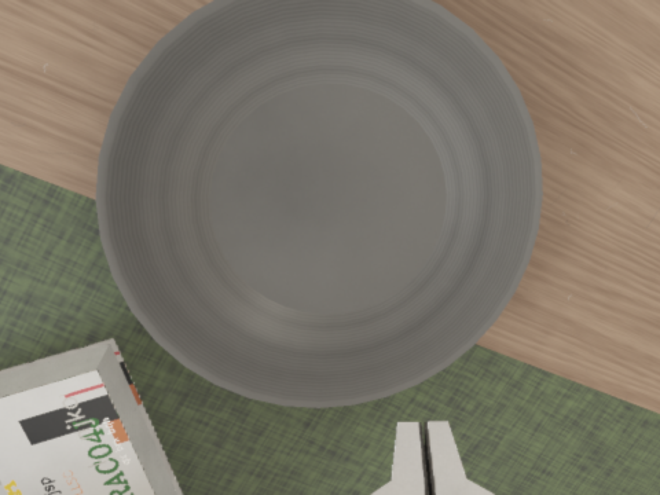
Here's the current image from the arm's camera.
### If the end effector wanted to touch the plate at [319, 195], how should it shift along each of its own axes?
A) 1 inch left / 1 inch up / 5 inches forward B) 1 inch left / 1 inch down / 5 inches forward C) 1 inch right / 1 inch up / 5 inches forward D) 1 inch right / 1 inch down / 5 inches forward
A)

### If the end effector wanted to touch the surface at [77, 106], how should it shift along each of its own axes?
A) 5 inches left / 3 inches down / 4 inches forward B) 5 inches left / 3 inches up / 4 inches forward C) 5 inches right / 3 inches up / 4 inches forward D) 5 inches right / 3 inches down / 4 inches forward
B)

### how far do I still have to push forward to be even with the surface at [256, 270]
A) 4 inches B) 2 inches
A)

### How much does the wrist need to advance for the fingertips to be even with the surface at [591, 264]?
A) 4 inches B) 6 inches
B)

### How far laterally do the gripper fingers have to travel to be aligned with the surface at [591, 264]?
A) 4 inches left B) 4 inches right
B)

